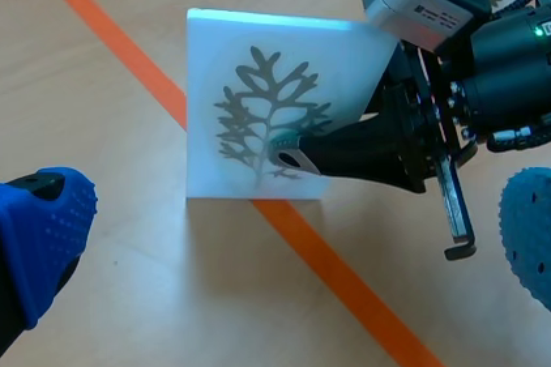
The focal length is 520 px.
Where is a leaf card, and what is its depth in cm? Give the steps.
Pixel: (269, 77)
Opposite edges: (188, 103), (367, 103)
Span in the image = 367 - 188 = 179 px
Real span: about 9.0 cm
Distance = focal length * real span / span in the image = 520 * 9.0 / 179 = 26.1 cm
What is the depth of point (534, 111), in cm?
21.8
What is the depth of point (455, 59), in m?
0.22
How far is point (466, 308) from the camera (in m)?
0.30
